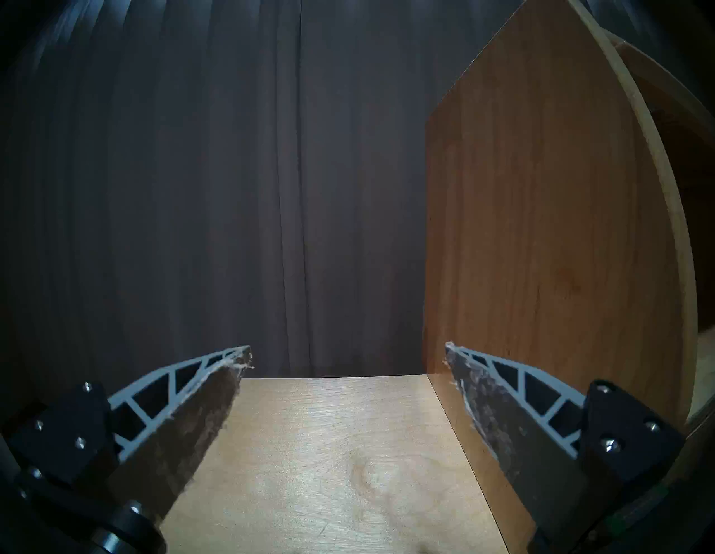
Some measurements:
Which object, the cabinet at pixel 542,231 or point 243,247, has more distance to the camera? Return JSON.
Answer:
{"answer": "point 243,247"}
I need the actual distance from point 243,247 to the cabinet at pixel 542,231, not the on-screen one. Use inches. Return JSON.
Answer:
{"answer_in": 35.6}
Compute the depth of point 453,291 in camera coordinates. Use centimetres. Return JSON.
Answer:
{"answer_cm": 30.5}
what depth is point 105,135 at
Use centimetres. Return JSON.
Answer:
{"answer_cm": 82.6}
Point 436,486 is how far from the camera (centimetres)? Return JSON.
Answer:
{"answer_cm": 23.0}
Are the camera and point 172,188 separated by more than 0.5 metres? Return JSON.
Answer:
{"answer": true}
